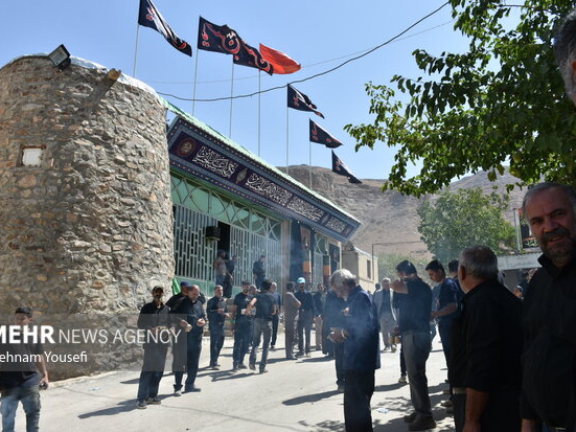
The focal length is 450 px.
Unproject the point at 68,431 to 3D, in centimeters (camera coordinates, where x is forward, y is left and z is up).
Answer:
(557, 273, -268)

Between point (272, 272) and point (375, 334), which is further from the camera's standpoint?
point (272, 272)

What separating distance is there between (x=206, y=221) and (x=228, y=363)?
578 cm

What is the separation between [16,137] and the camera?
9.75 meters

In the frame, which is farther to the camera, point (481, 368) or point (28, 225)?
point (28, 225)

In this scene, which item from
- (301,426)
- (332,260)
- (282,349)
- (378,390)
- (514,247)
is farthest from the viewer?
(514,247)

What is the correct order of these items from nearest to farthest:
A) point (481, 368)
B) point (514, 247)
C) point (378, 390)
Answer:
1. point (481, 368)
2. point (378, 390)
3. point (514, 247)

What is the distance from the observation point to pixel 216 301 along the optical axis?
9558 mm

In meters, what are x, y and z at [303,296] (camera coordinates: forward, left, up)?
(11.66, -0.40, -2.07)

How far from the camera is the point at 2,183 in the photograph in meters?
9.60

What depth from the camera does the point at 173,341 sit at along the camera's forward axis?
7.82m

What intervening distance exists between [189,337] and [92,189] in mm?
4109

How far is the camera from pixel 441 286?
21.6 ft

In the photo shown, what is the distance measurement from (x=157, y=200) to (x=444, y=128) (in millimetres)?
7118

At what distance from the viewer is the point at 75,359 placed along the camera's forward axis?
8.76m

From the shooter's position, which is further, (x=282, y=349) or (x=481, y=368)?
(x=282, y=349)

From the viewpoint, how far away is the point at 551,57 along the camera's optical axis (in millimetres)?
4395

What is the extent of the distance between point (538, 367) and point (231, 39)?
16.1 meters

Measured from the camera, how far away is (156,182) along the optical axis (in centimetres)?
1103

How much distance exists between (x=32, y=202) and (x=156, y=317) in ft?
14.5

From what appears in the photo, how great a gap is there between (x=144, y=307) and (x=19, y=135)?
5.48 m

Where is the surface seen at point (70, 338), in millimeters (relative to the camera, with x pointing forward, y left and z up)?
(8776, 4261, -2396)

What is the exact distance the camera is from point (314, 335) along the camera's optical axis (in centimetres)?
1702
